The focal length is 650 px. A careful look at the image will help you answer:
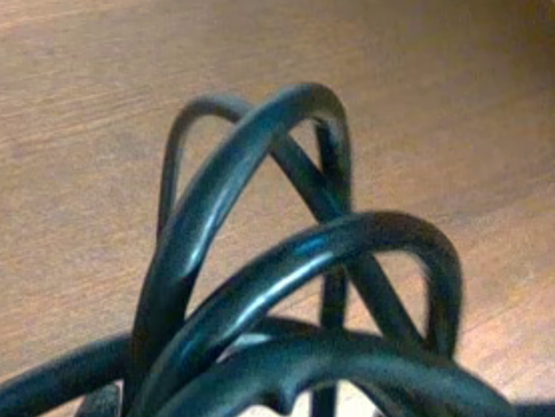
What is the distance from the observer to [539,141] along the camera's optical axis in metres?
0.70

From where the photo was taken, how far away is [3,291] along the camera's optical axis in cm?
39.1

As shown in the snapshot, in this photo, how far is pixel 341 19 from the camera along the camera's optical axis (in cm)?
62.9

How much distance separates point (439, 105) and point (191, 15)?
0.25 metres

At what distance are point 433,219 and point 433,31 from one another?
0.21 meters

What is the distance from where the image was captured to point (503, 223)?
2.067ft

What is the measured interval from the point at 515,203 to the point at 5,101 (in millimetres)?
464

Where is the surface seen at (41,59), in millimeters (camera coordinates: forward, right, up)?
(461, -176, 112)

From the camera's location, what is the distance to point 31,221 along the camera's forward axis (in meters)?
0.41

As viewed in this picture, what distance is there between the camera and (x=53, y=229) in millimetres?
420

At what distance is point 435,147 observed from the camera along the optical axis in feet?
2.05

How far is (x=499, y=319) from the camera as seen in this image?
1.918ft

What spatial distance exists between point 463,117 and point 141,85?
32.2cm

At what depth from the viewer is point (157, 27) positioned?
523mm

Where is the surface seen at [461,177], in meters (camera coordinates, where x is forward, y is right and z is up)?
(0.627, 0.161, 0.029)

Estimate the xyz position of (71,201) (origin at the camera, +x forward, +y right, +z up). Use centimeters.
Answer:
(43.4, -14.3, 0.5)

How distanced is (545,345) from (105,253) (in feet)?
1.26

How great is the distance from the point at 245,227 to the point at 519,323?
257mm
